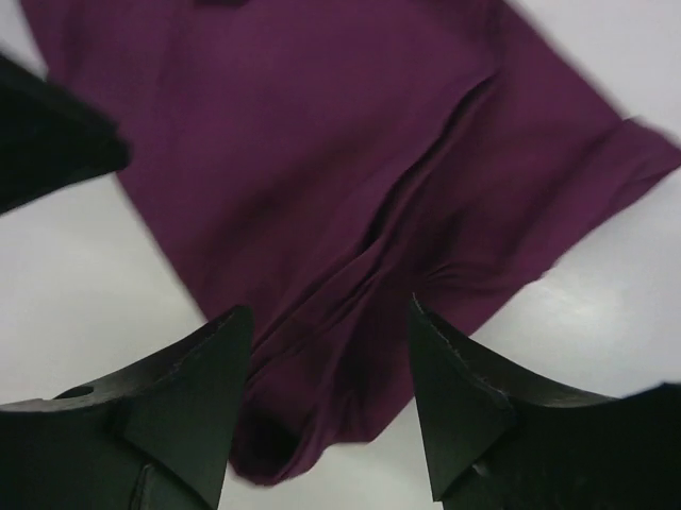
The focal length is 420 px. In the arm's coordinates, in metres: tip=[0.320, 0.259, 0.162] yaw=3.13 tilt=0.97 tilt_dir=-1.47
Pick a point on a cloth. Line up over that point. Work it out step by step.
Cloth: pixel (346, 156)
Spot straight below the gripper: (360, 305)
Offset right in the image: about -0.007 m
Offset up in the image: about 0.087 m
Image right, in the arm's axes = (cos(yaw), sin(yaw)) = (cos(3.13), sin(3.13)) = (-1.000, 0.012)
Image up, in the arm's axes = (-sin(yaw), cos(yaw)) = (-0.012, -1.000)
Move = offset right * image right + offset up * image up = -0.007 * (-1.000, 0.012) + 0.087 * (-0.012, -1.000) = (0.006, -0.087) m
Target = tip + move = (0.320, 0.259) + (0.006, -0.087) = (0.326, 0.172) m
Distance to move = sqrt(0.006^2 + (-0.087)^2) = 0.087 m
Already lined up (within 0.02 m)? 0.087 >= 0.02, so no
